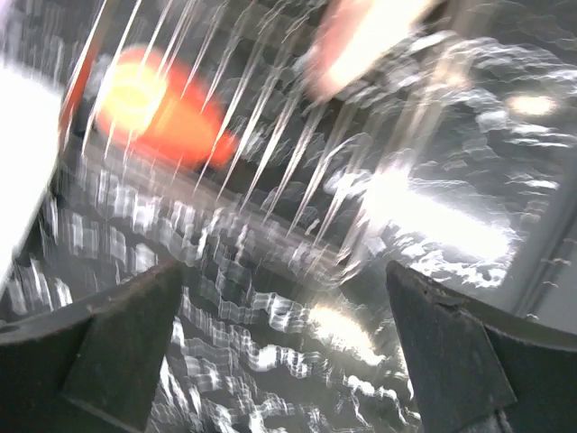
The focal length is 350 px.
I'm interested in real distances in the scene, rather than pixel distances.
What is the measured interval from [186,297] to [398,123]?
1.026 feet

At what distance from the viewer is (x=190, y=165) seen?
41.9 cm

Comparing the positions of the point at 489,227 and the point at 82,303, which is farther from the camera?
the point at 489,227

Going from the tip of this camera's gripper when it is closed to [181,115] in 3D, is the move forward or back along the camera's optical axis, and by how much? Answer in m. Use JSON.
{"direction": "forward", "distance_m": 0.161}

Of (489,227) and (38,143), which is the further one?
(38,143)

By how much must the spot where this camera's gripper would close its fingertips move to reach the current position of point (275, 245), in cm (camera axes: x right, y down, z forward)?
(-1.4, 1.0, 25.0)

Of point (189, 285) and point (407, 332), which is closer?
point (407, 332)

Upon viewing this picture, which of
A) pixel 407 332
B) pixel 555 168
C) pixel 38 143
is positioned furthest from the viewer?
pixel 38 143

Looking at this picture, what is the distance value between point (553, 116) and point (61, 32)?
0.592m

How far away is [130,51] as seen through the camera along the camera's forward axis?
0.437 metres

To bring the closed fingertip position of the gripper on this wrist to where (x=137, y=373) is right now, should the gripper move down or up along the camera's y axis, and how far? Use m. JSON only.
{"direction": "down", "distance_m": 0.026}

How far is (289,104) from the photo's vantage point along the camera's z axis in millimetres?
400

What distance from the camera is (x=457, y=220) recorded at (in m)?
0.367

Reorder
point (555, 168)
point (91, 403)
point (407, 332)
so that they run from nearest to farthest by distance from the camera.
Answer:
point (91, 403) → point (407, 332) → point (555, 168)

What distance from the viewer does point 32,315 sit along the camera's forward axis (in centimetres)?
45.3

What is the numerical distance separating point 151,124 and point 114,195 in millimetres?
187

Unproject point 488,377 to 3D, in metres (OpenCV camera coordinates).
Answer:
(0.043, 0.034, 0.075)

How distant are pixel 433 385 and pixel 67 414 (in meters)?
0.094

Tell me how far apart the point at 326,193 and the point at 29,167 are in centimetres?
35.6

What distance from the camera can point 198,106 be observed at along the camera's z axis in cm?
36.6

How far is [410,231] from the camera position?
14.76 inches

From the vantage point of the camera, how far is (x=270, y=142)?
403mm

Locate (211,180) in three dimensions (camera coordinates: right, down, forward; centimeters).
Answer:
(-9.2, -4.6, 41.4)

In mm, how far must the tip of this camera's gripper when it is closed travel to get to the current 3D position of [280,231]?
250

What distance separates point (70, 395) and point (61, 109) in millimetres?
454

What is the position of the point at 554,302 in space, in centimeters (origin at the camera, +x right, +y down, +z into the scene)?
(26.5, 8.3, 34.8)

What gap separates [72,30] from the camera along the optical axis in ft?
1.484
